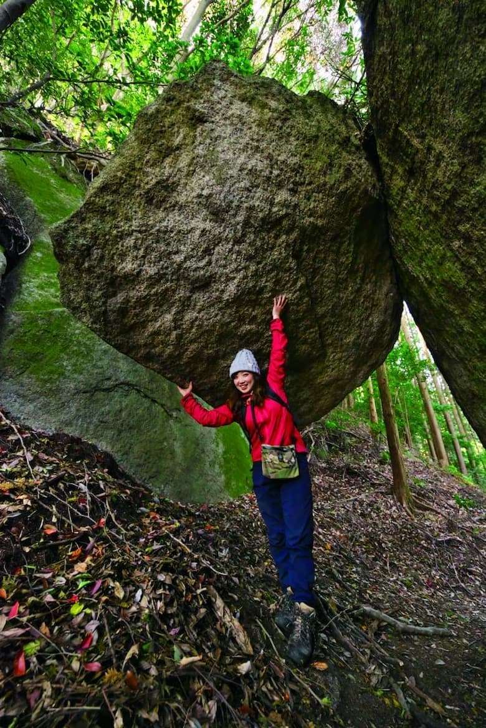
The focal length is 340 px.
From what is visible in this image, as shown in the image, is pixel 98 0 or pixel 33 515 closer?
pixel 33 515

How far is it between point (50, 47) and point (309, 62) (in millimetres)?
7592

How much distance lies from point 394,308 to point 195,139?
2561mm

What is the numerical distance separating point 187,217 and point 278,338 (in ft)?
4.45

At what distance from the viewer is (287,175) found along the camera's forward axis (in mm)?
2932

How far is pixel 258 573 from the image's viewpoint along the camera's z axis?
369cm

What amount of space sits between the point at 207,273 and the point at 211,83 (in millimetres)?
1603

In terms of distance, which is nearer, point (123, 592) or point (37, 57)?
point (123, 592)

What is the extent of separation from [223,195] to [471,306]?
2210 mm

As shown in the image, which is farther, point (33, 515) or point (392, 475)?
point (392, 475)

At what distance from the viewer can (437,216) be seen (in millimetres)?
2586

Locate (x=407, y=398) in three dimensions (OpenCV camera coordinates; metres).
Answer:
(7.32, 1.54, 15.09)

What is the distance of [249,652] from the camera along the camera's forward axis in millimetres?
2479

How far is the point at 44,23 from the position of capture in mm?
4195

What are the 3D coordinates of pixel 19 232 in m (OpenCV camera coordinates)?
(-3.43, -2.02, 5.18)

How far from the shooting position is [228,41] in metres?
5.04

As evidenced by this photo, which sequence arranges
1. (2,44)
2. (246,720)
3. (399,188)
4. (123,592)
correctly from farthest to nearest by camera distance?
(2,44) > (399,188) > (123,592) > (246,720)

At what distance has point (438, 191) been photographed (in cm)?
245

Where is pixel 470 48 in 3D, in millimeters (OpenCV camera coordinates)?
(1281, -1775, 1903)

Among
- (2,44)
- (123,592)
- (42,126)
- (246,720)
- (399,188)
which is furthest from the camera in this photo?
(42,126)

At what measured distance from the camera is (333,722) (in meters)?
2.33

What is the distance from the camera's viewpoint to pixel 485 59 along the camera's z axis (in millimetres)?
1862

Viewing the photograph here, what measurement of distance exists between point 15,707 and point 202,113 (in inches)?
158
